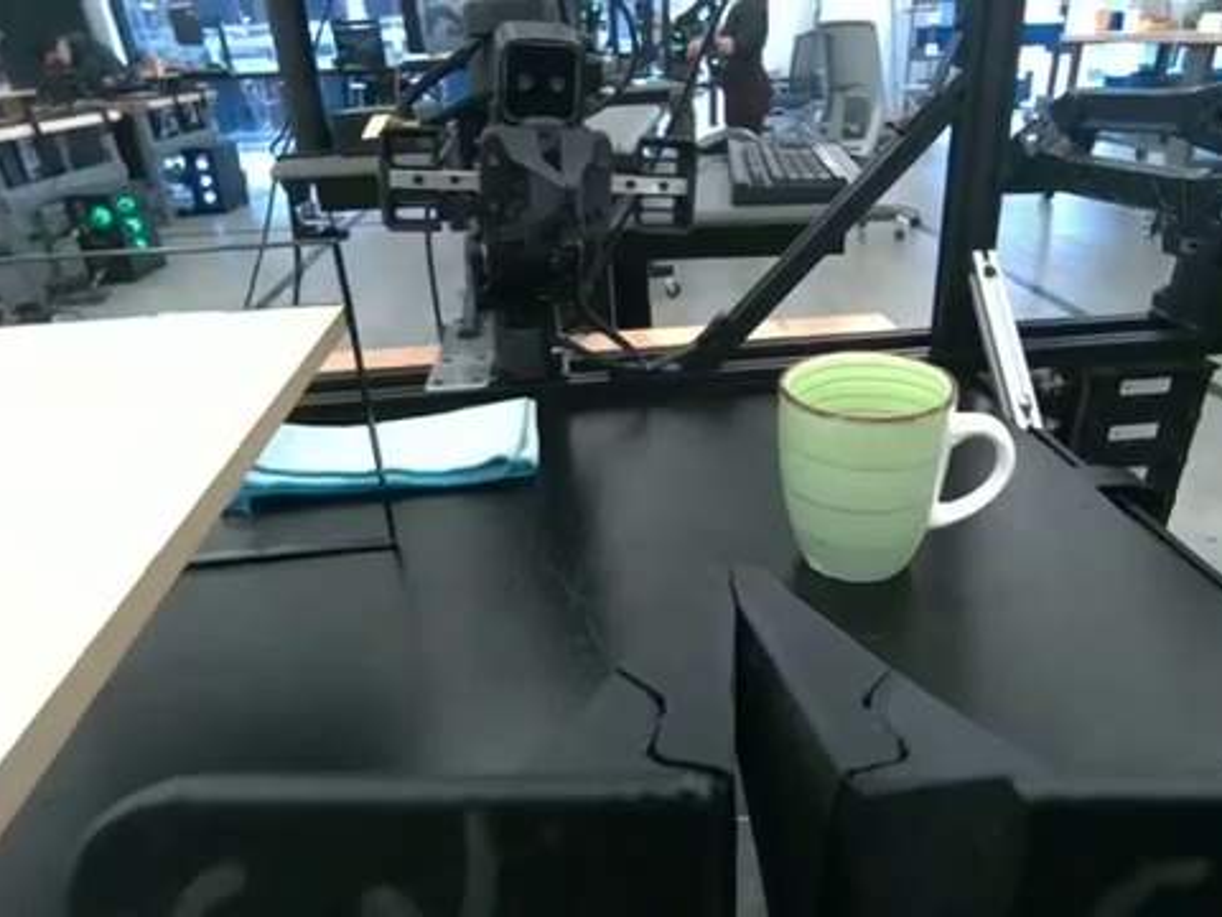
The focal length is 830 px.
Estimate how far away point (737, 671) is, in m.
0.09
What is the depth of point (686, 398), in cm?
67.0
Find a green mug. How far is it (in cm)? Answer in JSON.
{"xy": [864, 467], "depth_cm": 39.6}
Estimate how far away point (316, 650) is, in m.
0.41
